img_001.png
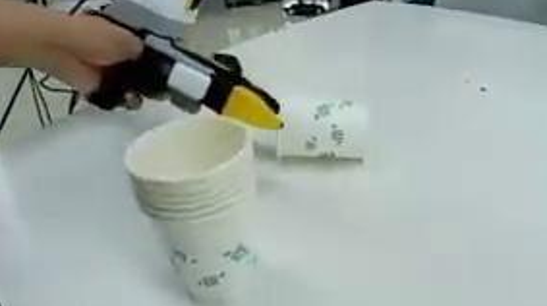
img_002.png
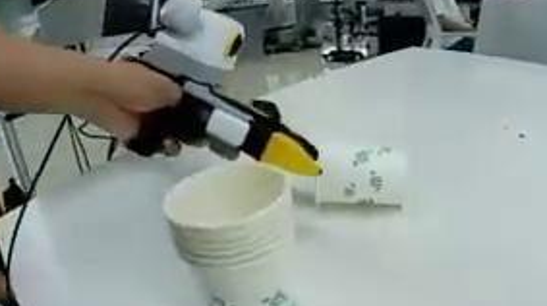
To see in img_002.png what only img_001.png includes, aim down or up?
down
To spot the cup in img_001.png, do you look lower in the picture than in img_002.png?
no
